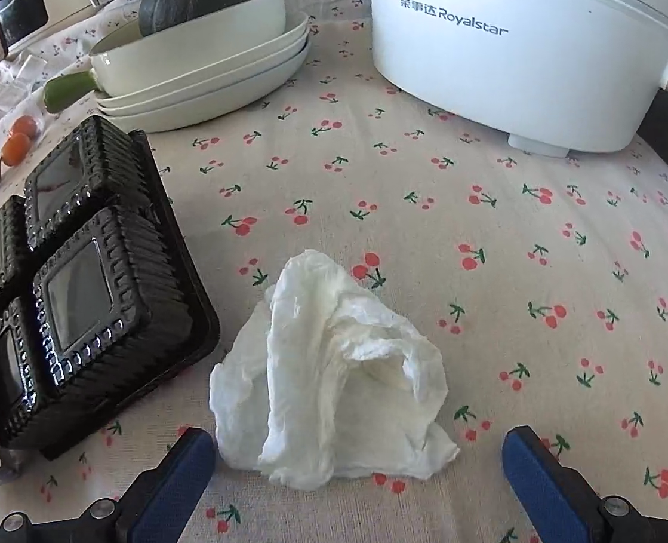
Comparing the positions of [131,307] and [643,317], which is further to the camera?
[643,317]

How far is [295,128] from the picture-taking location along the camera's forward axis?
0.699 feet

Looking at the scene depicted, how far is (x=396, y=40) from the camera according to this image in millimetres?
194

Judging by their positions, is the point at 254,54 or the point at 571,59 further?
the point at 254,54

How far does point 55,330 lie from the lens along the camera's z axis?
0.301 ft

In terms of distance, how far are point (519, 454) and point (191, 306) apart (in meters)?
0.110

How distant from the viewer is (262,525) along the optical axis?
9.2cm

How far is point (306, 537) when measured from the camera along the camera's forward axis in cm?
8.9

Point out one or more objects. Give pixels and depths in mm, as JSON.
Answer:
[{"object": "crumpled tissue", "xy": [334, 368], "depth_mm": 99}]

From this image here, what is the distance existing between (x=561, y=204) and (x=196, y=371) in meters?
0.190

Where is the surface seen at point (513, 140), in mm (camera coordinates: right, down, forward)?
(106, -84, 197)

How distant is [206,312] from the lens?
114 millimetres

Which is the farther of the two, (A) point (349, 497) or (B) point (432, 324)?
(B) point (432, 324)

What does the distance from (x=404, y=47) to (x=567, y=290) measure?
0.544ft

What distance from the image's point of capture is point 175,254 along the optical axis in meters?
0.118

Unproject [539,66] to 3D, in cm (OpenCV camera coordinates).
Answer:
(10.1, -11.1, 14.7)

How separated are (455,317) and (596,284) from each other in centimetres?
7.5

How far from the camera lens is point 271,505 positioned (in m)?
0.096
